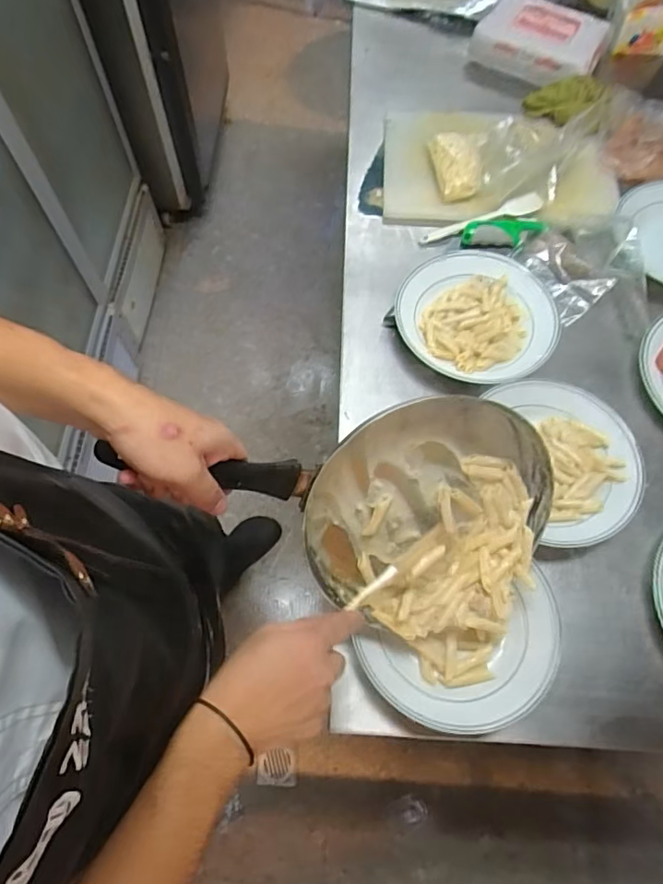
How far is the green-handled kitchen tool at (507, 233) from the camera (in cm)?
83.7
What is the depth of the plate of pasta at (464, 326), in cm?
76.7
